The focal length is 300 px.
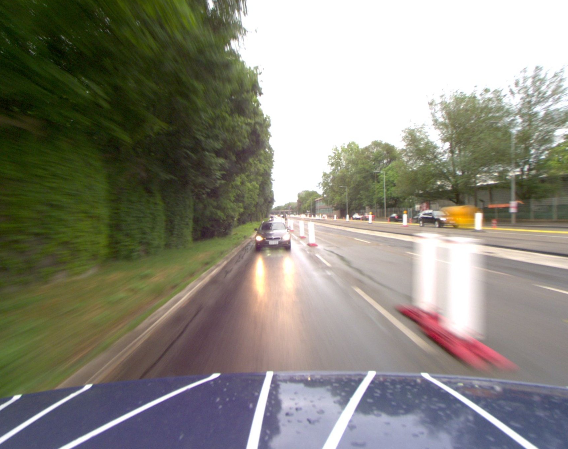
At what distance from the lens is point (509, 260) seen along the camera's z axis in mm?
11006

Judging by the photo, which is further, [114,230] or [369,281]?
[114,230]

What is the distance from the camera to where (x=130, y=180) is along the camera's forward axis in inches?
457

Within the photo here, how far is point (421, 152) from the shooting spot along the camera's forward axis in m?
45.6

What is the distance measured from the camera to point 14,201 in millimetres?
6387

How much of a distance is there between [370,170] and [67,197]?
78657 millimetres

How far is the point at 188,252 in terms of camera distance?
14175 millimetres

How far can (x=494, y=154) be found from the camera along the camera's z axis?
35.5m

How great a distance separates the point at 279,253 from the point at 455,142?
37.6 meters

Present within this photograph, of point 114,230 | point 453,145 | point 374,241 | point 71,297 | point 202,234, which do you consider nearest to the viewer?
point 71,297

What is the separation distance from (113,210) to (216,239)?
38.2 ft

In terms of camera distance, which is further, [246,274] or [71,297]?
[246,274]

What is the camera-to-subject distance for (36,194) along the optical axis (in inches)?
261

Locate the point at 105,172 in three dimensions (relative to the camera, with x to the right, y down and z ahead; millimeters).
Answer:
(-6591, -1908, 10800)

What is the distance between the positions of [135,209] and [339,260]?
8.33 metres

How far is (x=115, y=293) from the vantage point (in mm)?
5619

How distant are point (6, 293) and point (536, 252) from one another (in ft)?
53.9

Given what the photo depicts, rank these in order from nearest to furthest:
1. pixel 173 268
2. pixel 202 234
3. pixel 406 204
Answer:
1. pixel 173 268
2. pixel 202 234
3. pixel 406 204

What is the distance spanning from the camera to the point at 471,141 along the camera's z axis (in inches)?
1500

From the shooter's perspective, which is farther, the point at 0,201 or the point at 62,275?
the point at 62,275

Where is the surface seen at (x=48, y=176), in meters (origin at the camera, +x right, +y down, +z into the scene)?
(-5.63, -1.14, 6.95)

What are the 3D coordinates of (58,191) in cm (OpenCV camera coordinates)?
(-553, -81, 713)

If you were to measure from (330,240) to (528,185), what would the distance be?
80.8 feet
